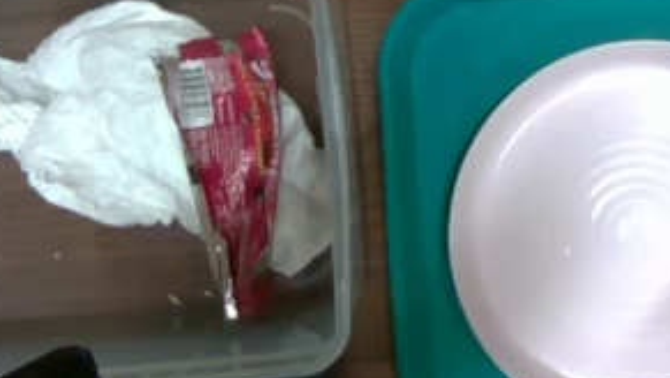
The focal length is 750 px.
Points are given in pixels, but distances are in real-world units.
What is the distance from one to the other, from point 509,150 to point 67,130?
0.717 ft

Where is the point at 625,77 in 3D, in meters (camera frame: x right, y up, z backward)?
(0.145, 0.055, -0.354)

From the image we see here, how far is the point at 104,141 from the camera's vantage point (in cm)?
38.8

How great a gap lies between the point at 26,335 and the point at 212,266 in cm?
11.9

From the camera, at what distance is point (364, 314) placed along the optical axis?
0.397 metres

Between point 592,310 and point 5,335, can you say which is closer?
point 592,310

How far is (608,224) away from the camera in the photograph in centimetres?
36.0

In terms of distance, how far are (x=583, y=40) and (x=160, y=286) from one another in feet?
0.839

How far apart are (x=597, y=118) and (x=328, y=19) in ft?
0.495

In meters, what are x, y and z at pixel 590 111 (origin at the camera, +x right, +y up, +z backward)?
(0.128, 0.038, -0.360)

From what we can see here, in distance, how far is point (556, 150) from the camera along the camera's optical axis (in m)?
0.365

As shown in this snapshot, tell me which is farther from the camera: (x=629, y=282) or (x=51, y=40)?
(x=51, y=40)

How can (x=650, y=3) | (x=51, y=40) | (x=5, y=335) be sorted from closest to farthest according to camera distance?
1. (x=650, y=3)
2. (x=51, y=40)
3. (x=5, y=335)

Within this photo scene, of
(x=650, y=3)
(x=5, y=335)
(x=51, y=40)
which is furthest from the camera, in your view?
(x=5, y=335)

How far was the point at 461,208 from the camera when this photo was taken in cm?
37.4

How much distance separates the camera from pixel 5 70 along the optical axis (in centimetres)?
41.3

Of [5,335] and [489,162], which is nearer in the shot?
[489,162]

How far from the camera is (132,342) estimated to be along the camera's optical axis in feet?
1.267

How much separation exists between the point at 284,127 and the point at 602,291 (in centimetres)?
17.6

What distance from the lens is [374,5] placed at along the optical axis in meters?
0.389

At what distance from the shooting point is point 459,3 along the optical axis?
373 mm

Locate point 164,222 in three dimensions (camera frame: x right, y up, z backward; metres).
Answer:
(-0.082, -0.015, -0.394)

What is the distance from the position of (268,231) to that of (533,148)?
138 mm
